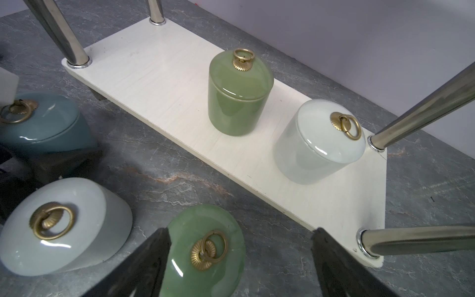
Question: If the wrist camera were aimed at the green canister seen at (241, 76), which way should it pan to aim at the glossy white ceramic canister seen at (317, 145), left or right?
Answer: right

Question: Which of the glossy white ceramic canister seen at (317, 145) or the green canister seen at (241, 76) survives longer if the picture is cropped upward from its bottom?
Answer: the green canister

